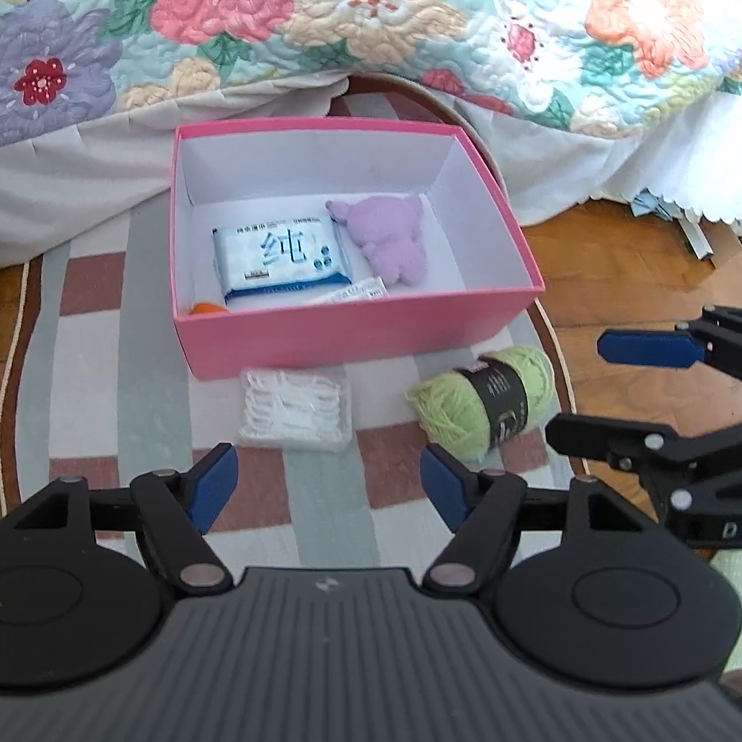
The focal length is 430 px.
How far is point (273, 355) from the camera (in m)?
0.323
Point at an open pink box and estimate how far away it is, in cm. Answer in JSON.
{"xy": [354, 337], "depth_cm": 32.5}
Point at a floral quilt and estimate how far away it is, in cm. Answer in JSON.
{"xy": [263, 51], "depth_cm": 33.1}
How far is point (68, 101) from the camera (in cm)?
27.9
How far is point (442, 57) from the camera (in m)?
0.314
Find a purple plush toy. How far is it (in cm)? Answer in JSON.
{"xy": [390, 243], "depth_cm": 39.5}
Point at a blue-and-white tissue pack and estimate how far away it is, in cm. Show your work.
Position in the image: (280, 260)
Opposite edges: (217, 263), (340, 248)
Size in the image = sqrt((340 - 217)^2 + (263 - 248)^2) = 124 px
Real size: about 11.6 cm
Depth = focal length * real size / size in the image = 430 * 11.6 / 124 = 40.2 cm
